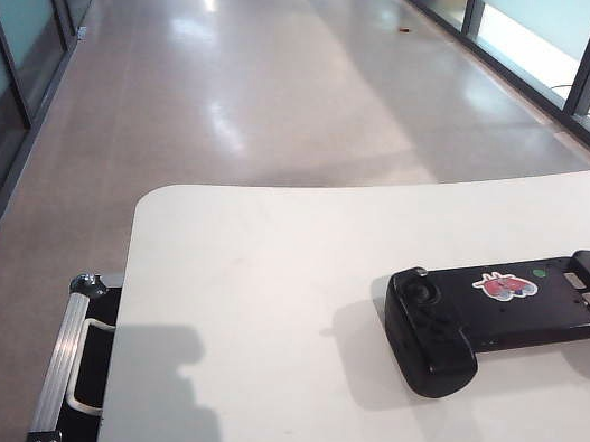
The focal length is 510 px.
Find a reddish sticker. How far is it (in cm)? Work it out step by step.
Pixel: (499, 287)
Opposite edges: (475, 283), (537, 292)
Size in pixels = sqrt((537 - 475)**2 + (292 - 283)**2) = 63 px
Actual size ~ 4.9 cm
Distance from the camera = focal length * actual size / size in pixels = 510 * 4.9 / 63 = 39.7 cm
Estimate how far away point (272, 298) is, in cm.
44.8
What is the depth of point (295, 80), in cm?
264.1
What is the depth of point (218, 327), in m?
0.420
